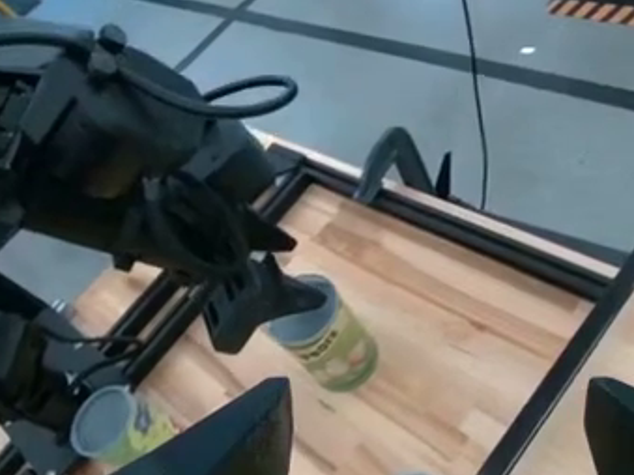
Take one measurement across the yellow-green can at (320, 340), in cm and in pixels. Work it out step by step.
Physical size ≈ 5.9 cm
Edges: (300, 361), (350, 310)
Apparent size = √((350 - 300)² + (361 - 310)²) = 71 px
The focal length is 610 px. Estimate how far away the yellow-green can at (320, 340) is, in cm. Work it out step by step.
Distance from the camera = focal length × physical size / apparent size = 610 × 5.9 / 71 = 50.7 cm
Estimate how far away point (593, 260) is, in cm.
54.0
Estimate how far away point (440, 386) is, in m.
0.538
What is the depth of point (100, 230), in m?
0.364
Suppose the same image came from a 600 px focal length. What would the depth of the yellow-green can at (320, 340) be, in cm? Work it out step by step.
Distance from the camera = focal length × physical size / apparent size = 600 × 5.9 / 71 = 49.9 cm
